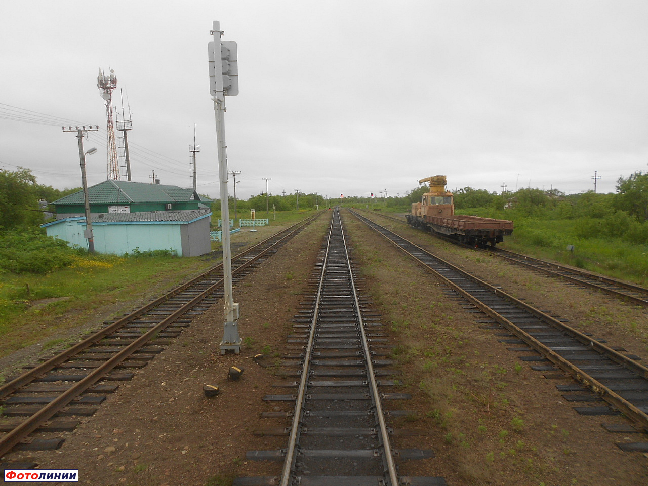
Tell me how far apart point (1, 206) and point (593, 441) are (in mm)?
27289

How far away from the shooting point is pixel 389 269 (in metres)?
14.3

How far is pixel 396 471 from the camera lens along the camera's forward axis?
3621 mm

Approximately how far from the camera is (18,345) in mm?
7281

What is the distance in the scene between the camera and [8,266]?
13.7 metres

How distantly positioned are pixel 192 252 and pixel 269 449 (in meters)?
15.8

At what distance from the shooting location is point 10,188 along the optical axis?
68.8 ft

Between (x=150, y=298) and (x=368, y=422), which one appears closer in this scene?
(x=368, y=422)

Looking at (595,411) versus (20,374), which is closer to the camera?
(595,411)

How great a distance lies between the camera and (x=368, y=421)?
175 inches

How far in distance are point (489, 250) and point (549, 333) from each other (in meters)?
12.7

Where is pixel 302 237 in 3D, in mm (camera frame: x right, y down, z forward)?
(-1600, -405, 27219)

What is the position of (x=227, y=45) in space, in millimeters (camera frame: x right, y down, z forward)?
(-1665, -3414, 6172)

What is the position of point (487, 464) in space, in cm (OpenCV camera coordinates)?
(174, 236, 380)

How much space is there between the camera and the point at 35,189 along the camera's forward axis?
937 inches

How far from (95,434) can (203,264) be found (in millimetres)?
12252

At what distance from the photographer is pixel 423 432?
169 inches

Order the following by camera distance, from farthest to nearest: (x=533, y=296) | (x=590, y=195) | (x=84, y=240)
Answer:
1. (x=590, y=195)
2. (x=84, y=240)
3. (x=533, y=296)

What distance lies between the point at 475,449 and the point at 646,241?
70.8 feet

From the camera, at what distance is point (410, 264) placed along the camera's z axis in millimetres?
15672

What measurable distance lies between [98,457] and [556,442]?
206 inches

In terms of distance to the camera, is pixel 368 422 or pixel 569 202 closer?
pixel 368 422

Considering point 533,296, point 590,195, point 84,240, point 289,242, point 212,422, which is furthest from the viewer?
point 590,195
